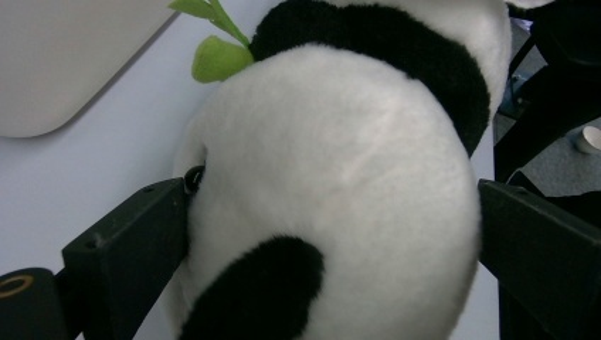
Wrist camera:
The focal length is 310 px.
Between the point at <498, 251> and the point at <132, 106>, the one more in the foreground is the point at <498, 251>.
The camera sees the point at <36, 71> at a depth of 167 mm.
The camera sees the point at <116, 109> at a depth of 219 mm.
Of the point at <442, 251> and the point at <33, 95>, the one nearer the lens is the point at <442, 251>.
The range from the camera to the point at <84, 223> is 184 mm.
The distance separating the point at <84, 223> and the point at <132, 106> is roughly 87 mm.
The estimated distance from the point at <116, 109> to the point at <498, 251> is 239 mm.
